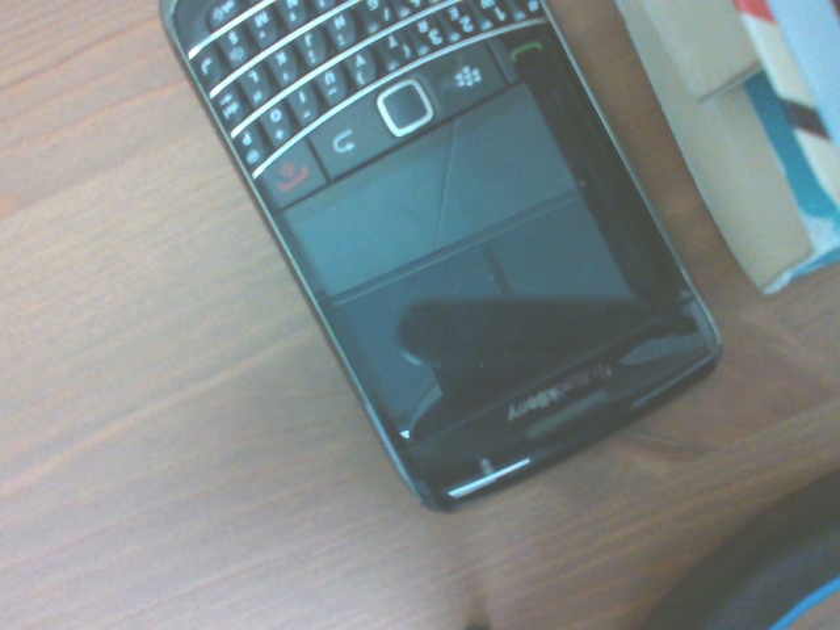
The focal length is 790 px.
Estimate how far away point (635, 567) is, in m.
0.145
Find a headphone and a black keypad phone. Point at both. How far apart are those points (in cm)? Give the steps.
Headphone: at (775, 583), depth ≈ 12.5 cm
Black keypad phone: at (446, 251), depth ≈ 13.2 cm
Offset in the image plane ≈ 7.3 cm
Depth offset = 13.2 - 12.5 = 0.7 cm
Straight-line distance = √(offset in the image plane² + depth offset²) = √(7.3² + 0.7²) = 7.3 cm
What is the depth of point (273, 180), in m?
0.132
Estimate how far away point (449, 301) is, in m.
0.132
